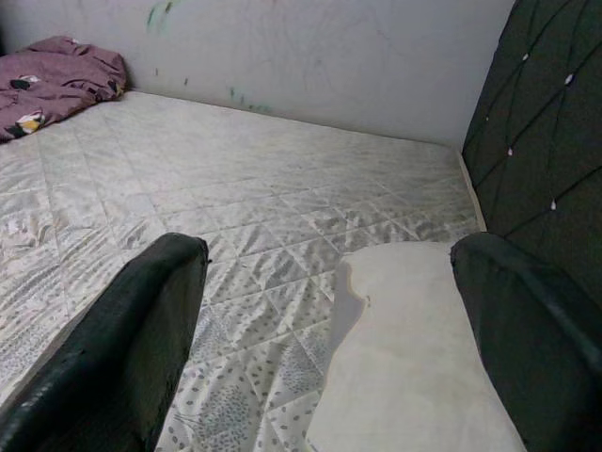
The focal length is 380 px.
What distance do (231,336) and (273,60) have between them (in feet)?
3.366

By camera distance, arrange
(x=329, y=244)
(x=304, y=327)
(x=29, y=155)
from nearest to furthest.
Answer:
(x=304, y=327) < (x=329, y=244) < (x=29, y=155)

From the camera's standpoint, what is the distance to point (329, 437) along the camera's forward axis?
351 mm

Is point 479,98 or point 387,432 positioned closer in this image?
point 387,432

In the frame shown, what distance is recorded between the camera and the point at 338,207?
903 millimetres

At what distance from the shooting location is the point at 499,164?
2.906ft

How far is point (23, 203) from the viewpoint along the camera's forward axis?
31.14 inches

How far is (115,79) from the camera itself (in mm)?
1362

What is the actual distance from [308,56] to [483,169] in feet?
2.187

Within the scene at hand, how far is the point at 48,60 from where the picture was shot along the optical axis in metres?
1.335

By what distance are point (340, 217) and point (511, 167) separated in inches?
14.98

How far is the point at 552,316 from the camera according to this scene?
0.067 meters

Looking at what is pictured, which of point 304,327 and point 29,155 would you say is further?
point 29,155

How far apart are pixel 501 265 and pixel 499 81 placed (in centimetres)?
111.8

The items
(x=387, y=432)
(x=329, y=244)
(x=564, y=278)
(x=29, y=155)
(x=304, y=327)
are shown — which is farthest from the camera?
(x=29, y=155)

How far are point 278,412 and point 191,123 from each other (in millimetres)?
990

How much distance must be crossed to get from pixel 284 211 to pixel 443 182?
0.478 meters

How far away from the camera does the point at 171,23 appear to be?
52.00 inches

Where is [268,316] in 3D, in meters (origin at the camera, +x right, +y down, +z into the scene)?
(-0.054, 0.151, 0.610)

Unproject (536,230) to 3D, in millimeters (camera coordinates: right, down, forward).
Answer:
(399, 14, 653)

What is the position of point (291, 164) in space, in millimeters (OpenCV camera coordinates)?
(-31, -160, 1066)

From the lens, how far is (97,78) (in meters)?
1.315

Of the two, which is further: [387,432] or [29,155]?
[29,155]
